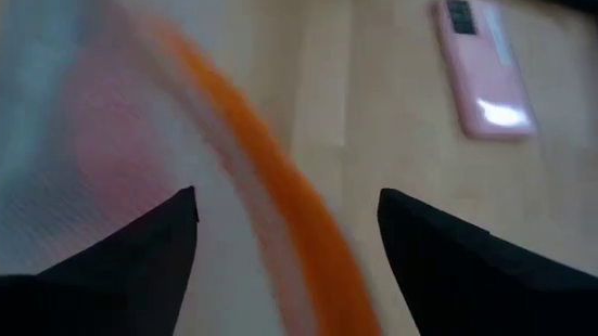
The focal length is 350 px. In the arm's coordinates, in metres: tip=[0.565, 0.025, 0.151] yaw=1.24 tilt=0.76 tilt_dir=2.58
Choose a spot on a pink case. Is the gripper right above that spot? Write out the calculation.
Pink case: at (495, 115)
Where the gripper would land: (223, 246)
Error right in the image ≈ 0.241 m
Error up in the image ≈ 0.119 m
Image right, in the arm's axes = (cos(yaw), sin(yaw)) = (cos(1.24), sin(1.24)) = (0.325, 0.946)
Image up, in the arm's axes = (-sin(yaw), cos(yaw)) = (-0.946, 0.325)
Move = error right · image right + error up · image up = 0.241 · (0.325, 0.946) + 0.119 · (-0.946, 0.325) = (-0.034, 0.267) m
Target = tip + move = (0.565, 0.025) + (-0.034, 0.267) = (0.531, 0.292) m
Length of the move = √((-0.034)² + 0.267²) = 0.269 m
Lined up (within 0.02 m)? 0.269 ≥ 0.02, so no
